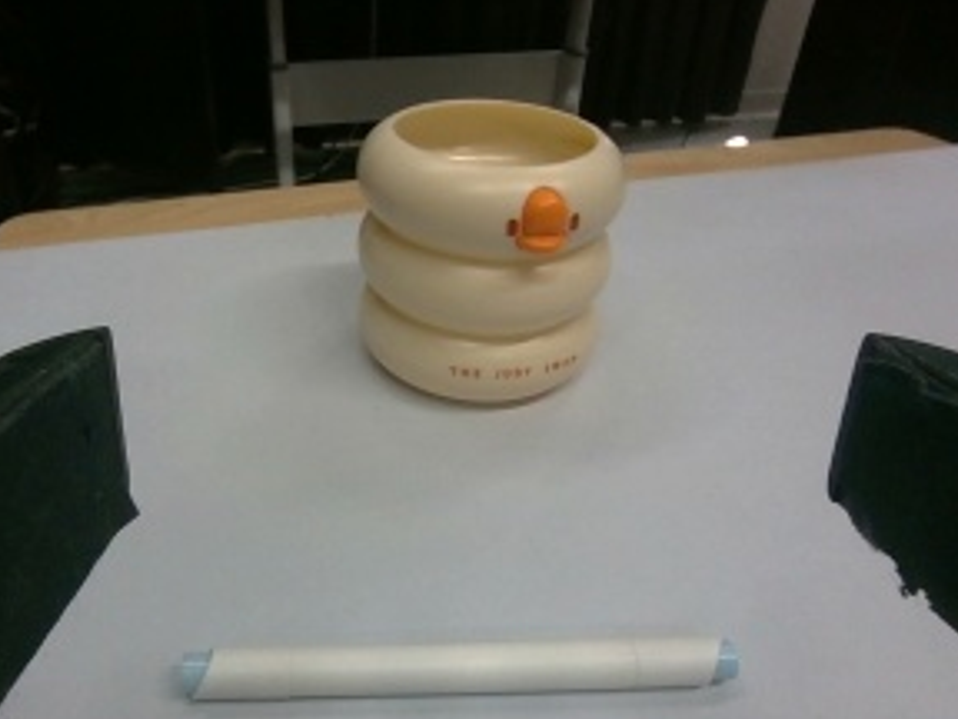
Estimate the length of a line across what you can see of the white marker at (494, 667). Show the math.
Real size ≈ 15.0 cm
Opposite edges: (180, 676), (736, 661)
Size in the image = sqrt((736 - 180)^2 + (676 - 661)^2) = 556 px
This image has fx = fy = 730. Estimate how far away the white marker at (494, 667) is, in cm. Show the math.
Distance = focal length * real size / size in the image = 730 * 15.0 / 556 = 19.7 cm
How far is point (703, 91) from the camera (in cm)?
253.7
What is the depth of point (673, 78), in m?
2.463
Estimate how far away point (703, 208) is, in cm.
46.7
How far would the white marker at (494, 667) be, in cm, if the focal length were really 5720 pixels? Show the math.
Distance = focal length * real size / size in the image = 5720 * 15.0 / 556 = 154.3 cm
